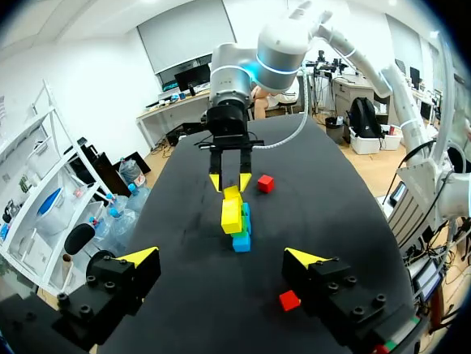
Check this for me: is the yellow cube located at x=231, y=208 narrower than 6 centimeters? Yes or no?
yes
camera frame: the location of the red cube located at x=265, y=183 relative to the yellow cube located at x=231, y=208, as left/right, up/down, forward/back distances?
9.3 centimeters right, 4.7 centimeters up, 10.8 centimeters forward
